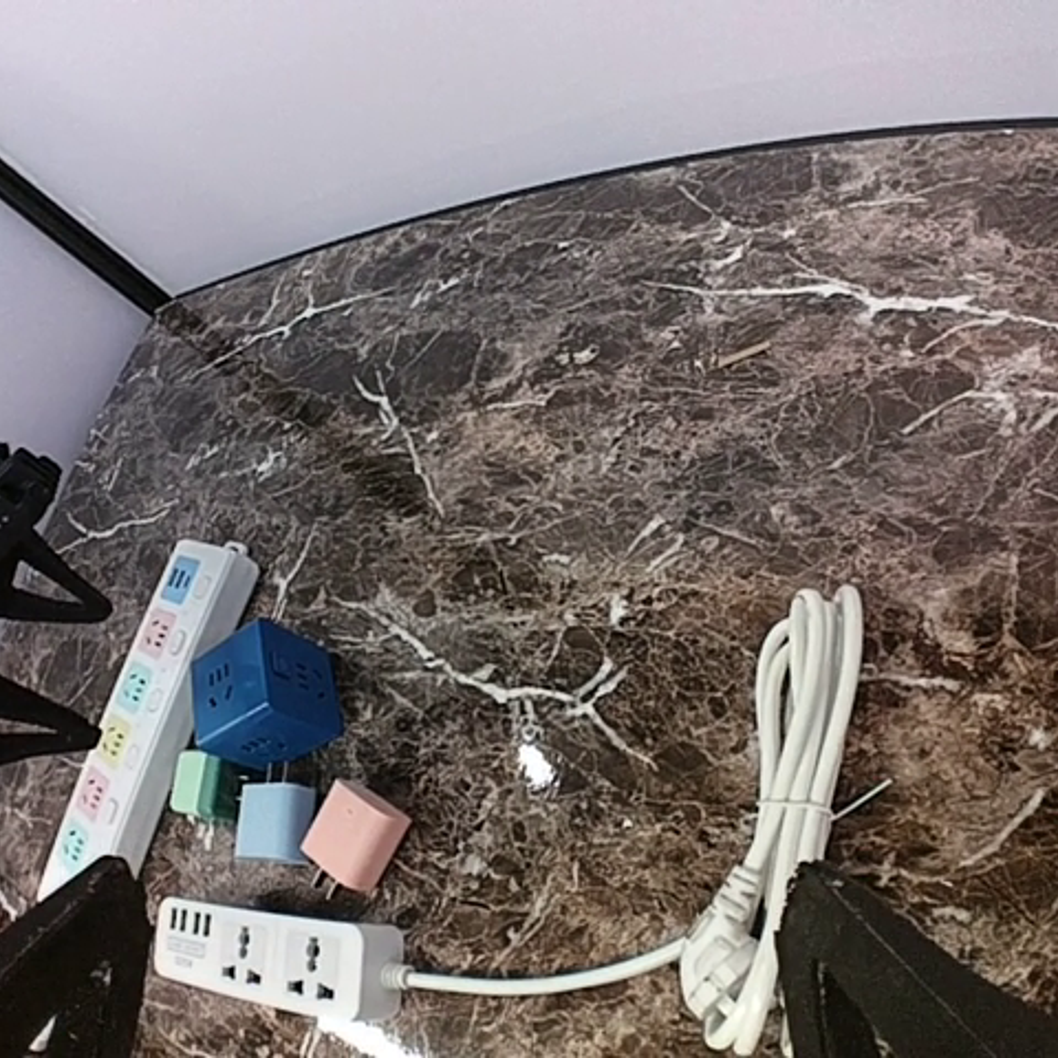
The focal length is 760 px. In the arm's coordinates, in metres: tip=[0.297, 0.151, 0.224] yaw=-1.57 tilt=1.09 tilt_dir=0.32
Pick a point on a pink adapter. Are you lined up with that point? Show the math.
Pink adapter: pixel (355, 836)
Where the gripper would land if lowered vertically: (748, 919)
Offset right in the image ≈ -0.181 m
Offset up in the image ≈ 0.050 m
Image right, in the arm's axes = (cos(yaw), sin(yaw)) = (cos(-1.57), sin(-1.57)) = (0.001, -1.000)
Image up, in the arm's axes = (-sin(yaw), cos(yaw)) = (1.000, 0.001)
Move = offset right * image right + offset up * image up = -0.181 * (0.001, -1.000) + 0.050 * (1.000, 0.001) = (0.050, 0.181) m
Goal = tip + move = (0.297, 0.151) + (0.050, 0.181) = (0.347, 0.332) m
Length of the move = sqrt(0.050^2 + 0.181^2) = 0.188 m
Lined up (within 0.02 m)? 0.188 >= 0.02, so no
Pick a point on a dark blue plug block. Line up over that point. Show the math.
Dark blue plug block: pixel (261, 688)
Where the gripper would land if lowered vertically: (748, 919)
Offset right in the image ≈ -0.221 m
Offset up in the image ≈ 0.123 m
Image right, in the arm's axes = (cos(yaw), sin(yaw)) = (cos(-1.57), sin(-1.57)) = (0.001, -1.000)
Image up, in the arm's axes = (-sin(yaw), cos(yaw)) = (1.000, 0.001)
Move = offset right * image right + offset up * image up = -0.221 * (0.001, -1.000) + 0.123 * (1.000, 0.001) = (0.123, 0.221) m
Goal = tip + move = (0.297, 0.151) + (0.123, 0.221) = (0.420, 0.372) m
Length of the move = sqrt(0.123^2 + 0.221^2) = 0.253 m
Already lined up (within 0.02 m)? 0.253 >= 0.02, so no
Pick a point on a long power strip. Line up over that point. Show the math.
Long power strip: pixel (208, 583)
Where the gripper would land if lowered vertically: (748, 919)
Offset right in the image ≈ -0.321 m
Offset up in the image ≈ 0.224 m
Image right, in the arm's axes = (cos(yaw), sin(yaw)) = (cos(-1.57), sin(-1.57)) = (0.001, -1.000)
Image up, in the arm's axes = (-sin(yaw), cos(yaw)) = (1.000, 0.001)
Move = offset right * image right + offset up * image up = -0.321 * (0.001, -1.000) + 0.224 * (1.000, 0.001) = (0.224, 0.321) m
Goal = tip + move = (0.297, 0.151) + (0.224, 0.321) = (0.521, 0.472) m
Length of the move = sqrt(0.224^2 + 0.321^2) = 0.391 m
Already lined up (within 0.02 m)? 0.391 >= 0.02, so no
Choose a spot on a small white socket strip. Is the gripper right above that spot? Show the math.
Small white socket strip: pixel (316, 968)
Where the gripper would land if lowered vertically: (748, 919)
Offset right in the image ≈ -0.203 m
Offset up in the image ≈ -0.016 m
Image right, in the arm's axes = (cos(yaw), sin(yaw)) = (cos(-1.57), sin(-1.57)) = (0.001, -1.000)
Image up, in the arm's axes = (-sin(yaw), cos(yaw)) = (1.000, 0.001)
Move = offset right * image right + offset up * image up = -0.203 * (0.001, -1.000) + (-0.016) * (1.000, 0.001) = (-0.016, 0.203) m
Goal = tip + move = (0.297, 0.151) + (-0.016, 0.203) = (0.281, 0.354) m
Length of the move = sqrt((-0.016)^2 + 0.203^2) = 0.204 m
Lined up (within 0.02 m)? 0.204 >= 0.02, so no
